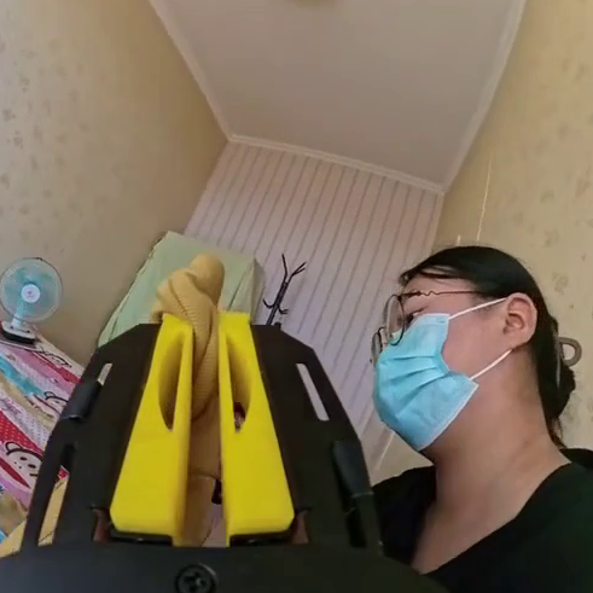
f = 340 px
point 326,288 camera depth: 298 centimetres
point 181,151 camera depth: 276 centimetres
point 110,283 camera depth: 246 centimetres
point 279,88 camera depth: 255 centimetres
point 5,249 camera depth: 147 centimetres
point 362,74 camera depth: 218 centimetres
